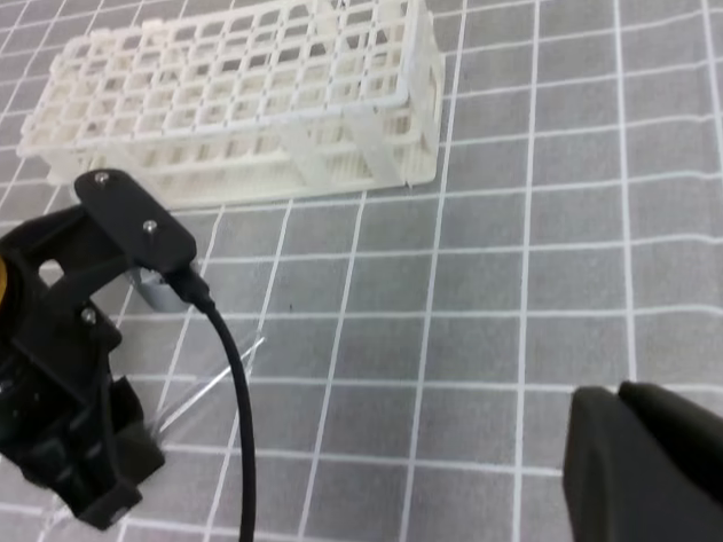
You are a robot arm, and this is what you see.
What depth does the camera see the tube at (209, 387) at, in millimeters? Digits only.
373

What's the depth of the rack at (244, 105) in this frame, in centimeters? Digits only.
39.0

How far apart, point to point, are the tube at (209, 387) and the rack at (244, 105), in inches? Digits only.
6.2

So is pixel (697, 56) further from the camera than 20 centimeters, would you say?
Yes.

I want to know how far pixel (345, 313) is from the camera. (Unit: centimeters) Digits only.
37.2

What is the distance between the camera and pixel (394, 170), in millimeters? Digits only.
392

